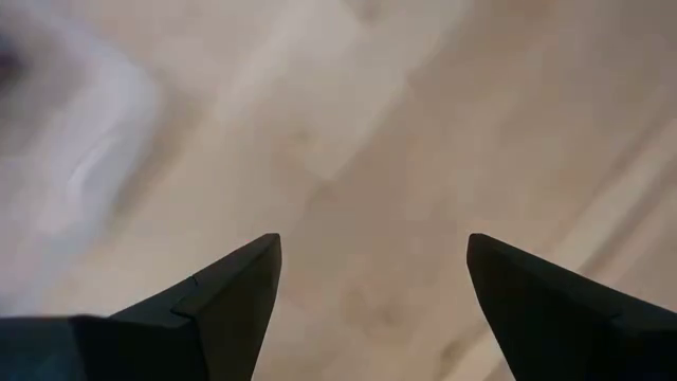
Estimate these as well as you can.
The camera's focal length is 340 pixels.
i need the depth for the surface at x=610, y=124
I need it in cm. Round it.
28 cm
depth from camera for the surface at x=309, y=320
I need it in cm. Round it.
27 cm
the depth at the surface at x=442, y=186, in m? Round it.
0.27 m
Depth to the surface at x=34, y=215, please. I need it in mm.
214 mm
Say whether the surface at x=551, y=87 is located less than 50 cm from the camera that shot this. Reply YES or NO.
YES
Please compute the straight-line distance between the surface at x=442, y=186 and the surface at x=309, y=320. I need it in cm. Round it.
15 cm
